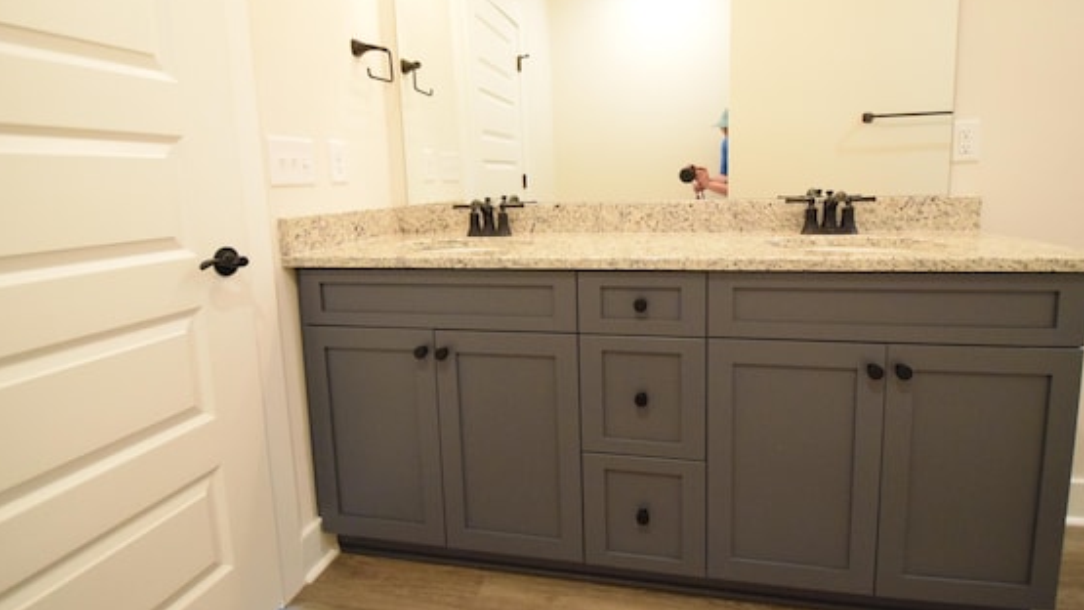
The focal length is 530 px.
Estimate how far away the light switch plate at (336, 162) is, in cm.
161.6
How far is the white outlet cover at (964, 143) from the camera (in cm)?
157.5
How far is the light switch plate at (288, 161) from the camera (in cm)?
141.3
